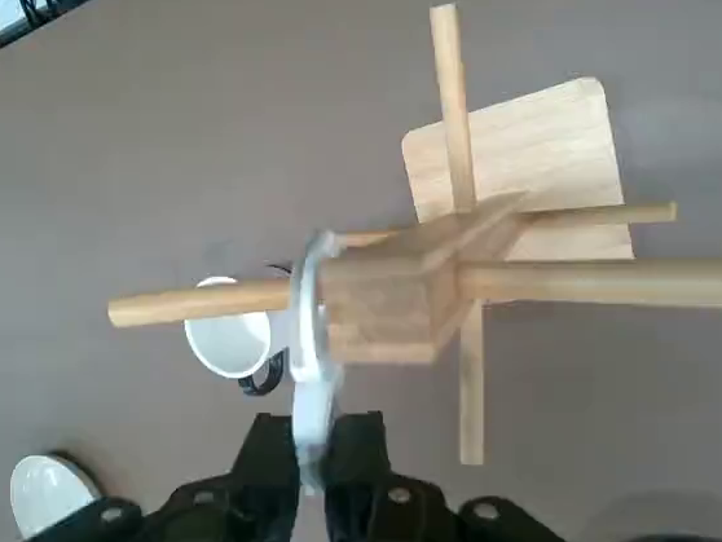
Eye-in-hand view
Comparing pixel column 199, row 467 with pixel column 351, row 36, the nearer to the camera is pixel column 351, row 36.
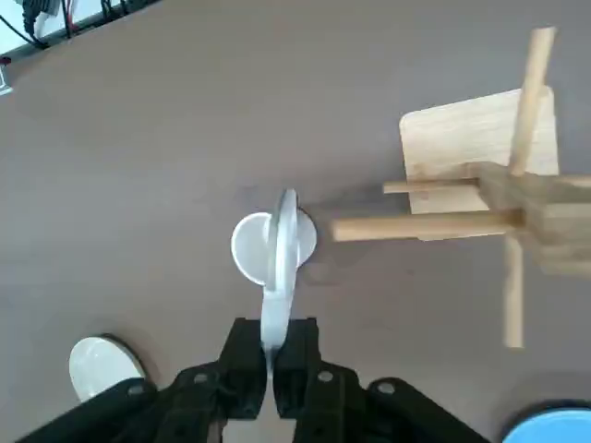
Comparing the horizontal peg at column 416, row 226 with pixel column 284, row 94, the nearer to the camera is the horizontal peg at column 416, row 226.
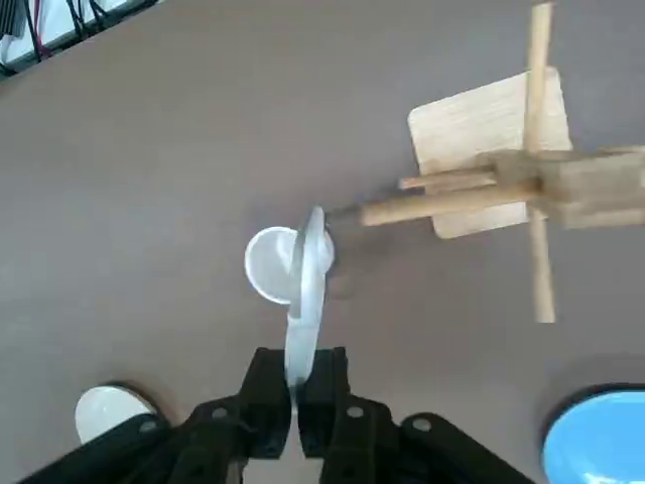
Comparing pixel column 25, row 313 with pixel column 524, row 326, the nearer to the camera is pixel column 524, row 326.
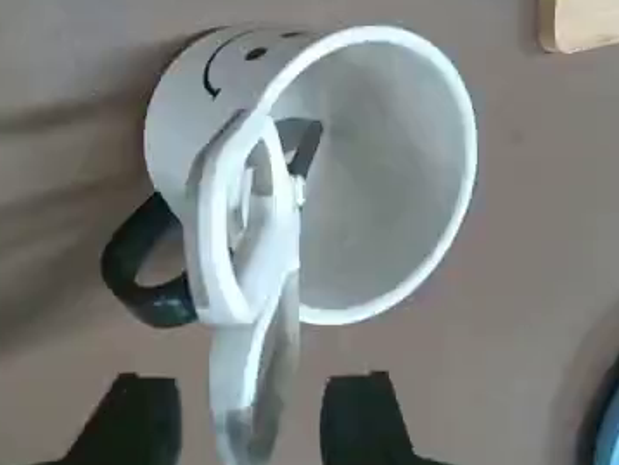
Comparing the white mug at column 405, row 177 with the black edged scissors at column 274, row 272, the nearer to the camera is the black edged scissors.
